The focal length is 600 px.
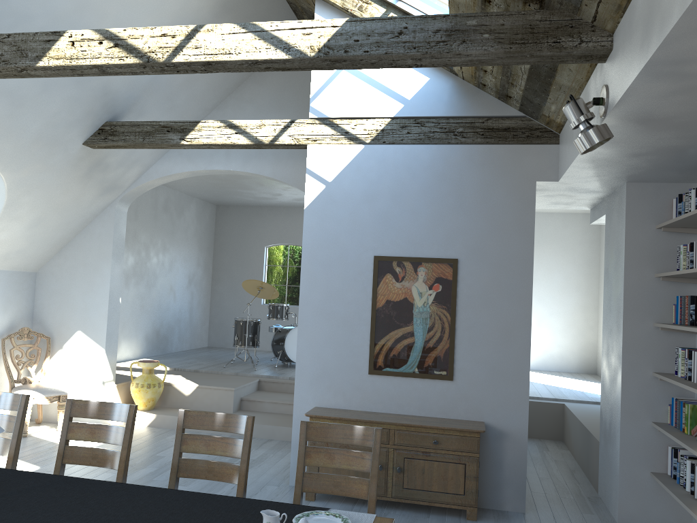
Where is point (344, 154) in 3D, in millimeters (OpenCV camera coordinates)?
(-40, -969, 5493)

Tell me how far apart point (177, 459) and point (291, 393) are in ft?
16.2

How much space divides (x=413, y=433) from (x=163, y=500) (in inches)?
99.8

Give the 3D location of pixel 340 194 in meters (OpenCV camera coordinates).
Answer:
(-0.07, -0.61, 5.47)

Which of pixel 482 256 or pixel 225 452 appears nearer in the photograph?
pixel 225 452

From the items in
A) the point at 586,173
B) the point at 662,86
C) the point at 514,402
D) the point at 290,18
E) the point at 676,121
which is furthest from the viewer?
the point at 290,18

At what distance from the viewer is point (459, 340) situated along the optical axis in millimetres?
5182

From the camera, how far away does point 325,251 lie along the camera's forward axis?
5468 mm

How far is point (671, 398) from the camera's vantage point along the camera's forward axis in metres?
4.83

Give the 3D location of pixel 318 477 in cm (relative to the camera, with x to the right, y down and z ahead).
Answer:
(-17, 119, 334)

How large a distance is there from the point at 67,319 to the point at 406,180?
4653mm

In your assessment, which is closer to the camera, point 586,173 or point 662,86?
point 662,86

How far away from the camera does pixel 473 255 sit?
521 cm

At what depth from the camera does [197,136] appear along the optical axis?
5817mm

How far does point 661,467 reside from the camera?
4.81 m

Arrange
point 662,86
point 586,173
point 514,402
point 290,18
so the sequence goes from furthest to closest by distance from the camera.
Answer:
1. point 290,18
2. point 514,402
3. point 586,173
4. point 662,86

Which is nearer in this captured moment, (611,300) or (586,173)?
(586,173)

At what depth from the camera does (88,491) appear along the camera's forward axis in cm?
284

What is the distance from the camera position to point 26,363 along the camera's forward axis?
23.3 ft

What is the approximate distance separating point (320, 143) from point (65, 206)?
3172 millimetres

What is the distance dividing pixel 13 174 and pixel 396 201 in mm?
3645

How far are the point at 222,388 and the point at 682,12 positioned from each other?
6.68m

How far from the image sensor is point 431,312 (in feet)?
17.2
